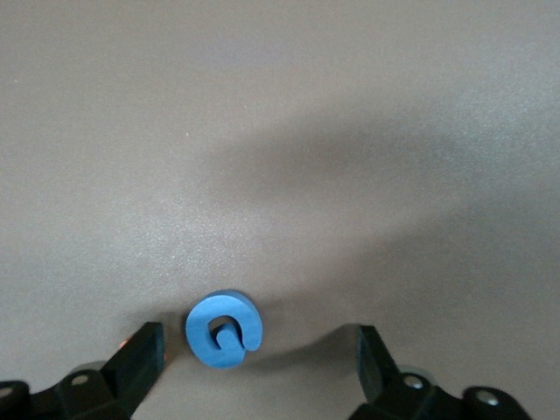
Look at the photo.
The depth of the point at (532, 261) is 0.15 m.
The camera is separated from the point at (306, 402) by 0.15 m.
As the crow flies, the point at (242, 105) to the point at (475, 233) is 0.12 m.
